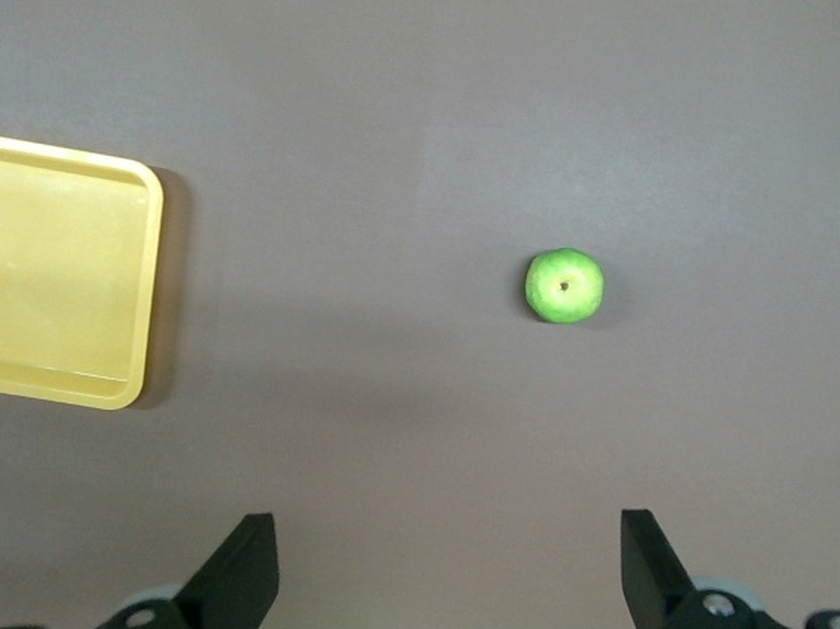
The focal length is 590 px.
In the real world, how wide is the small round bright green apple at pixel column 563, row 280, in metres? 0.075 m
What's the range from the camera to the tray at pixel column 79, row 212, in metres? Maybe 0.617 m.
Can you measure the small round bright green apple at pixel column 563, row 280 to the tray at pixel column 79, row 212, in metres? 0.516 m or so.
